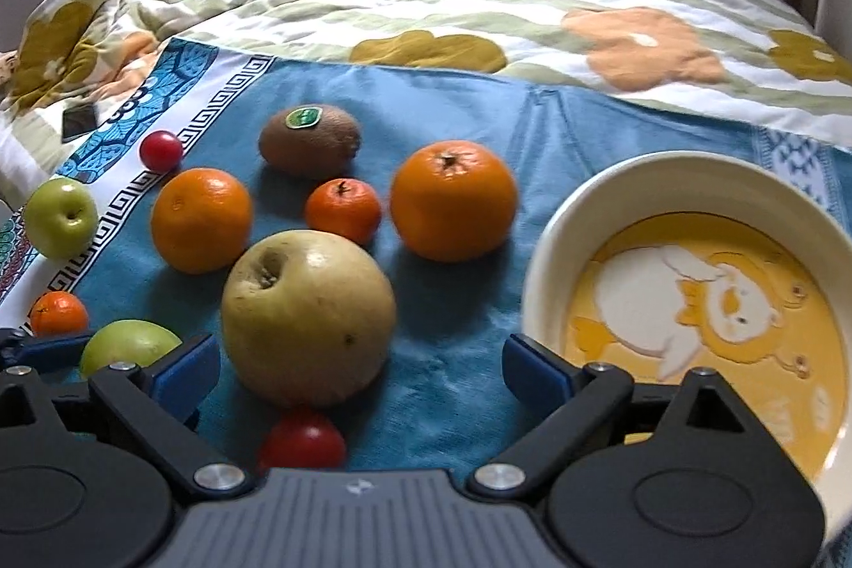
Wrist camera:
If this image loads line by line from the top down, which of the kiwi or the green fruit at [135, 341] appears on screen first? The kiwi.
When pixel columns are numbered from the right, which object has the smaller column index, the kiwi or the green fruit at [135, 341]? The kiwi.
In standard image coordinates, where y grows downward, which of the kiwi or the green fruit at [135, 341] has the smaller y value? The kiwi.
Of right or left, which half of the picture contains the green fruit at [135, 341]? Left.
